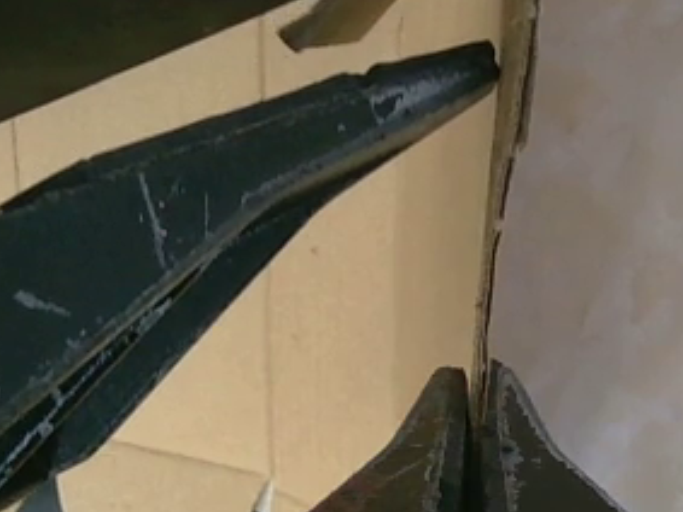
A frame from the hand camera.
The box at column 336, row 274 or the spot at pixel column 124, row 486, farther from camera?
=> the spot at pixel column 124, row 486
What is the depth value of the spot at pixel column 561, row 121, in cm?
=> Somewhere near 23.3cm.
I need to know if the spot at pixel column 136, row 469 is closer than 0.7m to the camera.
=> Yes
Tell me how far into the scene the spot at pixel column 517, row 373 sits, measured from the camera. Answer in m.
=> Depth: 0.255m.
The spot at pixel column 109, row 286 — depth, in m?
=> The depth is 0.081m.
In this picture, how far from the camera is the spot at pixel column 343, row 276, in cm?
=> 27.2cm or so.
